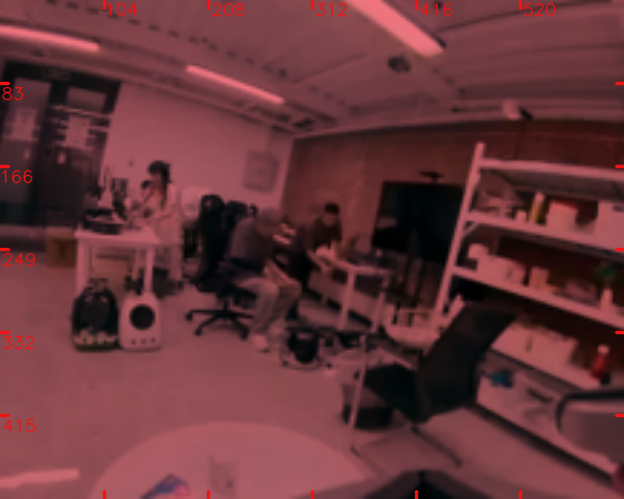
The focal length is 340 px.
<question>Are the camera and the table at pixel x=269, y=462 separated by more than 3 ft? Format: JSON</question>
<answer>{"estimate": false}</answer>
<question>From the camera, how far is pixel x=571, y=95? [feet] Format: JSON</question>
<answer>{"estimate_ft": 8.1}</answer>
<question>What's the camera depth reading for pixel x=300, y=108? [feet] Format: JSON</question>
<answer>{"estimate_ft": 16.7}</answer>
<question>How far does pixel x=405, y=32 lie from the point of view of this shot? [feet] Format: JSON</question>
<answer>{"estimate_ft": 6.6}</answer>
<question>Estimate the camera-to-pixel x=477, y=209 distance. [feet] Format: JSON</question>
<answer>{"estimate_ft": 7.9}</answer>
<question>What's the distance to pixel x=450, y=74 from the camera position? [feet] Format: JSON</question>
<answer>{"estimate_ft": 10.1}</answer>
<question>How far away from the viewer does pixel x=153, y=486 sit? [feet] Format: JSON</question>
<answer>{"estimate_ft": 1.6}</answer>
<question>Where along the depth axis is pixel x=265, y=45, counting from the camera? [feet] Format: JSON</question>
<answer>{"estimate_ft": 11.9}</answer>
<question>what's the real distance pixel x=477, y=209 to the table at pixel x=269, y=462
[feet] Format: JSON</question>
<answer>{"estimate_ft": 7.8}</answer>
